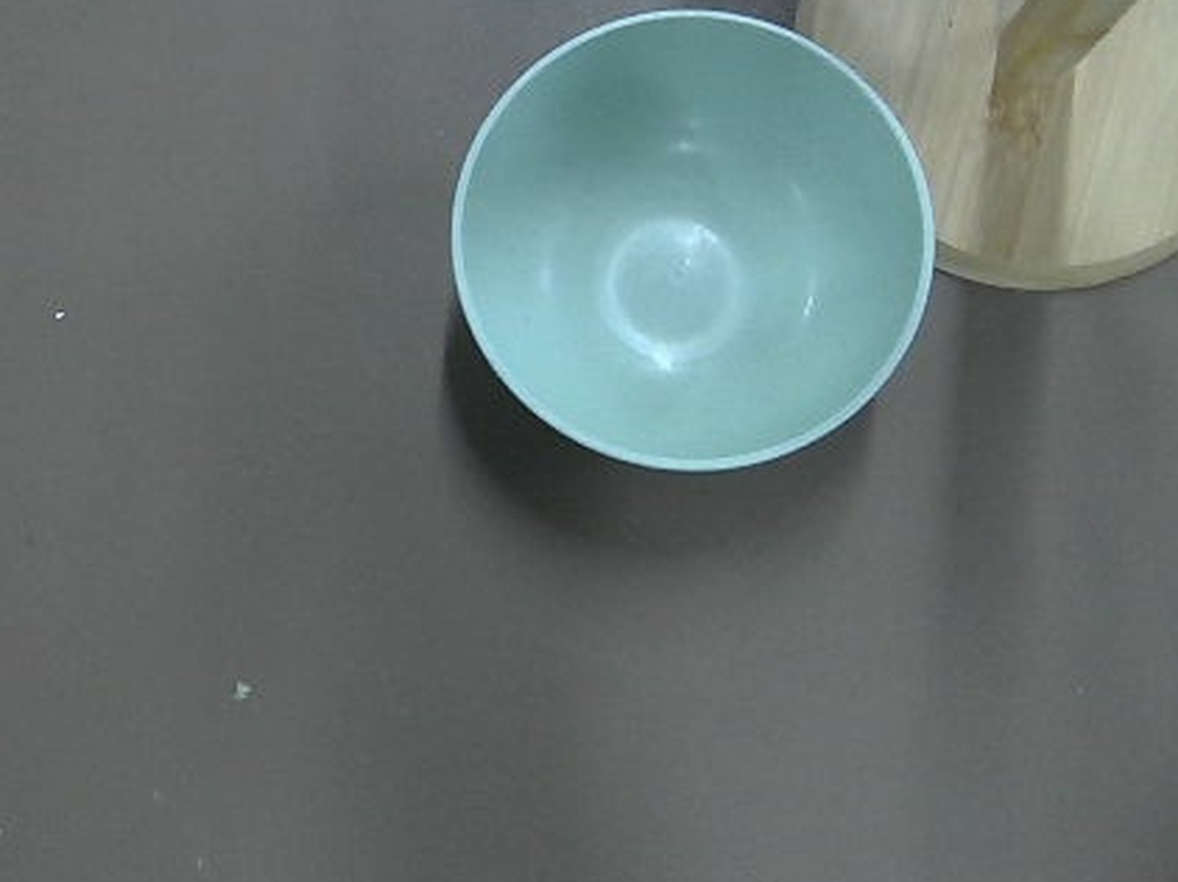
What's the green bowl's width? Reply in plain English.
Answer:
Looks like 133mm.
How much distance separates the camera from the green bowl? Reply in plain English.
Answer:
410mm from the camera.
